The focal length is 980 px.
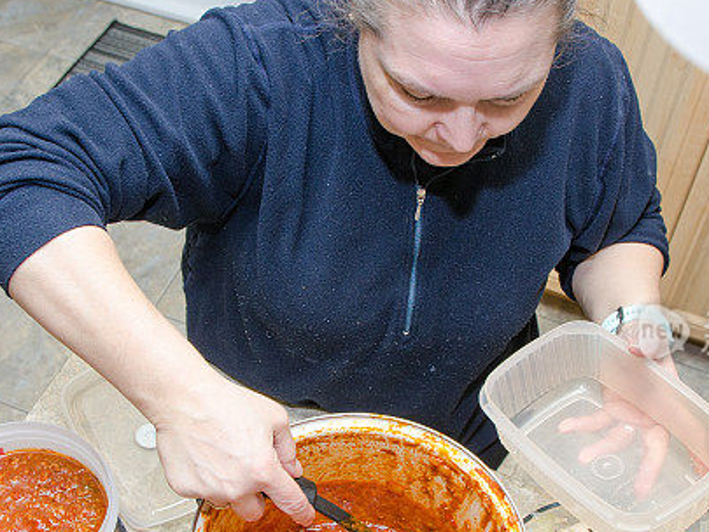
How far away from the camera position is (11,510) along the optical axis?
103 centimetres

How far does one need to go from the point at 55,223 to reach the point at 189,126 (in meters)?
0.20

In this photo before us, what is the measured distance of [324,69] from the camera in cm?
113

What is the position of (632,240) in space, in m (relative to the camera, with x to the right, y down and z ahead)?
(0.37, -0.03, 1.31)

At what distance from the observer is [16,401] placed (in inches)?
95.0

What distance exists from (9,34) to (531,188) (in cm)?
259

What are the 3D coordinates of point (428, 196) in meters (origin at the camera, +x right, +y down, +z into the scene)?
(0.09, -0.08, 1.16)

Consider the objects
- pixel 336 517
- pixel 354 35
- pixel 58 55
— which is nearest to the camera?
pixel 336 517

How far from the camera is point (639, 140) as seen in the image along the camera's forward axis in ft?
4.22

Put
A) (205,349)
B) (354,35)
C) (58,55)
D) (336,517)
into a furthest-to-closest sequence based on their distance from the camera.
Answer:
(58,55), (205,349), (354,35), (336,517)

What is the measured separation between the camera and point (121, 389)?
0.96 meters

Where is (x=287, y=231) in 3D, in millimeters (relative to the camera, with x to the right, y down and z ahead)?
(-80, -40, 1172)

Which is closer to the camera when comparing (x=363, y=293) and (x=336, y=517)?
(x=336, y=517)

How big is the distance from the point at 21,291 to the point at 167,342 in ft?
0.55

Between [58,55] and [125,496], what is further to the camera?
[58,55]

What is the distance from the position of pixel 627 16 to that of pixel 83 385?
4.62 ft

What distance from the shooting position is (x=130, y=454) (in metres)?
1.20

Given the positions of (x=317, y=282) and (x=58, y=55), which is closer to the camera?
(x=317, y=282)

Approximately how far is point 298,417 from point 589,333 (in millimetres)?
409

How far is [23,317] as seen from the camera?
2598mm

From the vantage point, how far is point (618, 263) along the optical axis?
1298mm

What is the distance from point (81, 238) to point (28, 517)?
313 millimetres

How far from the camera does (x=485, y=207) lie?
1.18 m
